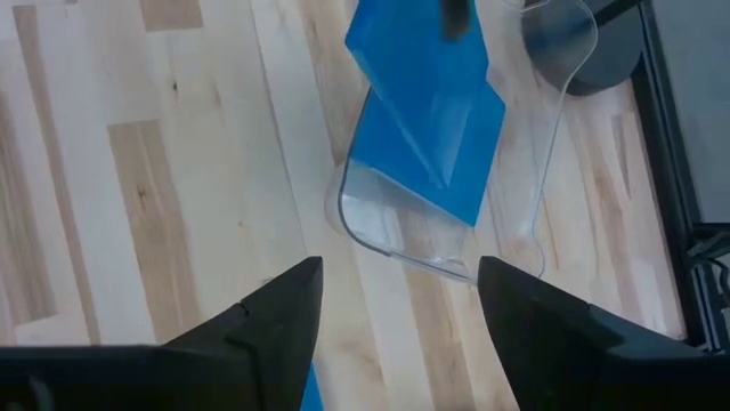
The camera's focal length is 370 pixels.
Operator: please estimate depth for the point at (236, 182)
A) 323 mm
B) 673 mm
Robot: A) 323 mm
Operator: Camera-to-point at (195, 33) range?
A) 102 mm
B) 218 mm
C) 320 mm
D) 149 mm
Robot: C) 320 mm
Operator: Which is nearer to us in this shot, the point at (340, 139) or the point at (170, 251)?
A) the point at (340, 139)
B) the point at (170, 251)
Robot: B) the point at (170, 251)
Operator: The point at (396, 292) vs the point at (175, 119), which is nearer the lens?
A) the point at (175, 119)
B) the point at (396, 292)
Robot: A) the point at (175, 119)
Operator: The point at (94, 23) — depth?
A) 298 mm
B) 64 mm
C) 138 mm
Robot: A) 298 mm
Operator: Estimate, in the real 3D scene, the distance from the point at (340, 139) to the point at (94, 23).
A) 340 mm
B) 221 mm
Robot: B) 221 mm
